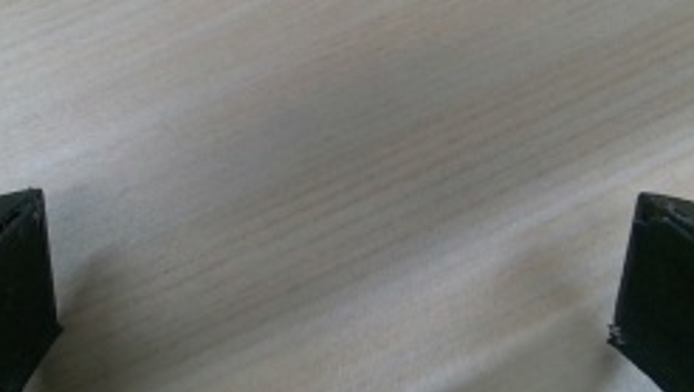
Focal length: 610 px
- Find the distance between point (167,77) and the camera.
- 11.7 centimeters
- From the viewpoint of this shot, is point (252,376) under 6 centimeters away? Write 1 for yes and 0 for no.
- 0
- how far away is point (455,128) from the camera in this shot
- 12.2 centimeters
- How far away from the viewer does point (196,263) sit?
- 10.8 centimeters
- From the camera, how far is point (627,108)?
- 12.8 centimeters
